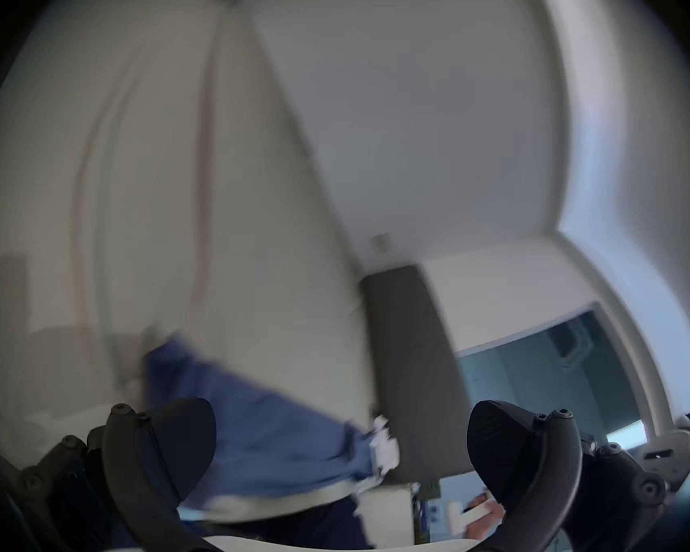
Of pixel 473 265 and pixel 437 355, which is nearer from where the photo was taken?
pixel 437 355

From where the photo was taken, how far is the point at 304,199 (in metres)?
0.733

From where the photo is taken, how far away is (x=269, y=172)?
19.54 inches

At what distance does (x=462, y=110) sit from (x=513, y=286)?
49.34 inches

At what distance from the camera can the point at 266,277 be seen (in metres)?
0.388

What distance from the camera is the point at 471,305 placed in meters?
1.430

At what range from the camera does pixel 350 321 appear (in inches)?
38.27

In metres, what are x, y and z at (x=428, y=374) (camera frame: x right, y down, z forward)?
(0.460, 0.535, 1.133)

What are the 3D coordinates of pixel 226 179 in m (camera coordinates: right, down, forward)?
(-0.191, -0.159, 0.323)

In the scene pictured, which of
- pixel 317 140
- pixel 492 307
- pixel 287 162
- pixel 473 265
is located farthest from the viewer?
pixel 473 265

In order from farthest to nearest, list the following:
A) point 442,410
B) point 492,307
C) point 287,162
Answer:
point 492,307 → point 442,410 → point 287,162

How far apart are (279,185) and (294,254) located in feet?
0.604

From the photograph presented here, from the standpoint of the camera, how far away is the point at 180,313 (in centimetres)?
19.4

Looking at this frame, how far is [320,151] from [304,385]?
1.265 metres

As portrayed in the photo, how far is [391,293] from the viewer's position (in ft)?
5.328

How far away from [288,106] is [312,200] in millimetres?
472

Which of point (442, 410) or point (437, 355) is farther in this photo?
point (437, 355)

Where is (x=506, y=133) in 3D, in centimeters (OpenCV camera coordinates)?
(106.5, -96.2, 109.3)

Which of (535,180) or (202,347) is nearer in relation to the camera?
(202,347)

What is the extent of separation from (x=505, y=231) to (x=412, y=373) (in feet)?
4.723

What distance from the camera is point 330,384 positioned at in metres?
0.552

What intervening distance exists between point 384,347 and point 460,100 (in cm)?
158.0

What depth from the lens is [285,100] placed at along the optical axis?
780 mm
